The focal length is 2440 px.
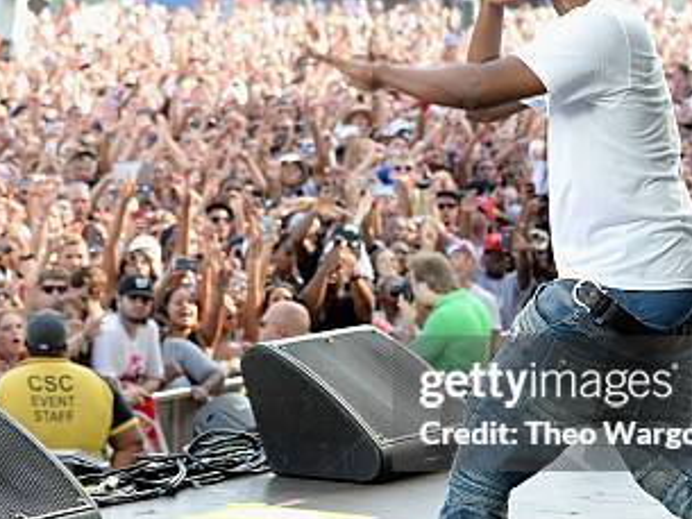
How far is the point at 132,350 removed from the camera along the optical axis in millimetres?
11030

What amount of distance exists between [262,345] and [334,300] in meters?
4.50

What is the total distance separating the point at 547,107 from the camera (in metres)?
5.21

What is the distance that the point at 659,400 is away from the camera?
5.36 metres

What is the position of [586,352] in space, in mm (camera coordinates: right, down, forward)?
(517, 200, 5277)

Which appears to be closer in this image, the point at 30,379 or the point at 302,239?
the point at 30,379

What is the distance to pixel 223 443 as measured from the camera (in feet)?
28.1

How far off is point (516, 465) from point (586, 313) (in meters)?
0.37

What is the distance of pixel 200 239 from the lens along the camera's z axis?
44.8 ft

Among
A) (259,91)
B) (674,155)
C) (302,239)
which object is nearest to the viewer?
(674,155)

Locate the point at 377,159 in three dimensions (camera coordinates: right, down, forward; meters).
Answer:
(0.24, -0.74, 18.19)

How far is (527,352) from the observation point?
5.29 meters

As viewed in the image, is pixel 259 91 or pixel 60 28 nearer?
pixel 259 91

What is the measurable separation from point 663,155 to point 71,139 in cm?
1536

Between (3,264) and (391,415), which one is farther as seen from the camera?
(3,264)

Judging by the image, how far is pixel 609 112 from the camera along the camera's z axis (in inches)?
203

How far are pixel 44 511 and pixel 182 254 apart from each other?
23.0ft

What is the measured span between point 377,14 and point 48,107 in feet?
65.6

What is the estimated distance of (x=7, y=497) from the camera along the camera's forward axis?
6635 millimetres

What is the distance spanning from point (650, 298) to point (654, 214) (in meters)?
0.18

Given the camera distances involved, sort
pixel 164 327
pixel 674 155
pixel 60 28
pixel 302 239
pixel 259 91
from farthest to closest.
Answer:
pixel 60 28
pixel 259 91
pixel 302 239
pixel 164 327
pixel 674 155

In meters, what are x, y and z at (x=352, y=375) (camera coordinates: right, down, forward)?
(0.02, 0.38, 8.04)

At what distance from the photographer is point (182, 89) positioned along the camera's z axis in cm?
2549
